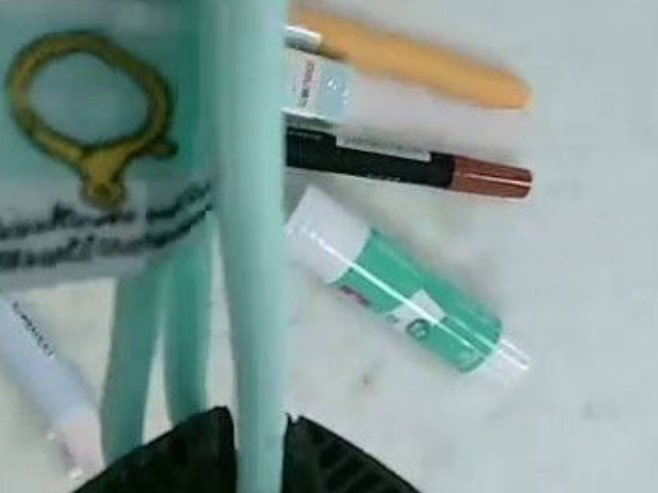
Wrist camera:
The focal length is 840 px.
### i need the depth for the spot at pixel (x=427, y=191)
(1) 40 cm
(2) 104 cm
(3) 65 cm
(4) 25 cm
(4) 25 cm

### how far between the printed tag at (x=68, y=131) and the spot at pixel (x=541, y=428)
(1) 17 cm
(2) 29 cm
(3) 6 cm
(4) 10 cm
(1) 17 cm

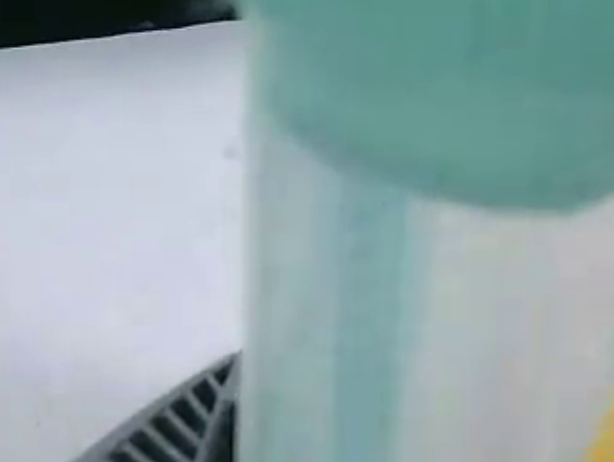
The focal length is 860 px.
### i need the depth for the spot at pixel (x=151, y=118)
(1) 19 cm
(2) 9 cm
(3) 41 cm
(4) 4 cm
(3) 41 cm

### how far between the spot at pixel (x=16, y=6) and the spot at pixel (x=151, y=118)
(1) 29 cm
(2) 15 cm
(1) 29 cm

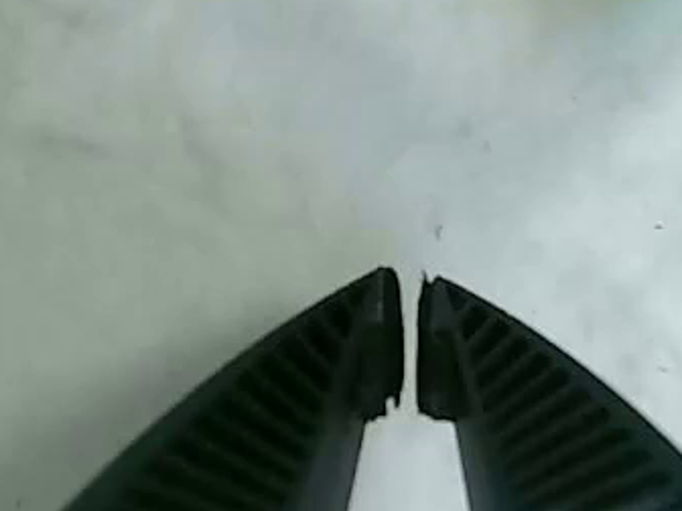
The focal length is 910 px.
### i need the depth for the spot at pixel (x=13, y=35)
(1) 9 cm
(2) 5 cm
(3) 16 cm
(3) 16 cm

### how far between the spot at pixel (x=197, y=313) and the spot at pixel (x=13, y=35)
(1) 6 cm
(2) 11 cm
(1) 6 cm

